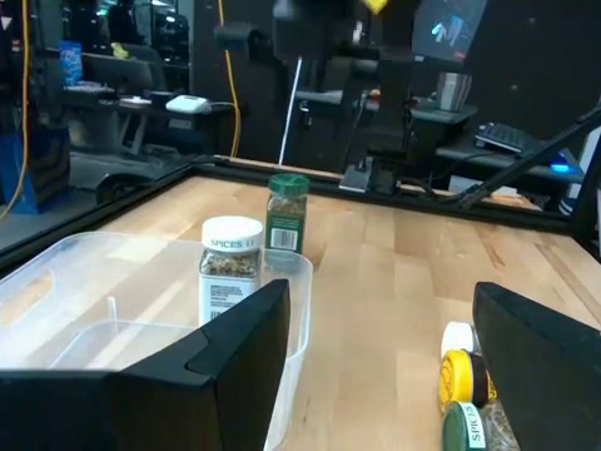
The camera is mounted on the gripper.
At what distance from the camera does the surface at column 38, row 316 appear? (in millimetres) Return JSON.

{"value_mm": 369}

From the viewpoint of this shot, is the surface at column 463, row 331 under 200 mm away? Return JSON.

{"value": false}

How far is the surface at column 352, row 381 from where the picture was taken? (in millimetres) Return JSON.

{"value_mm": 324}

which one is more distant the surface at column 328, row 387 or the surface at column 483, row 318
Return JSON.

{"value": "surface at column 328, row 387"}

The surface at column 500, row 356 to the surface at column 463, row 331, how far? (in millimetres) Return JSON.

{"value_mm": 269}

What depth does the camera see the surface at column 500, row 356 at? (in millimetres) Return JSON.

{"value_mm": 87}

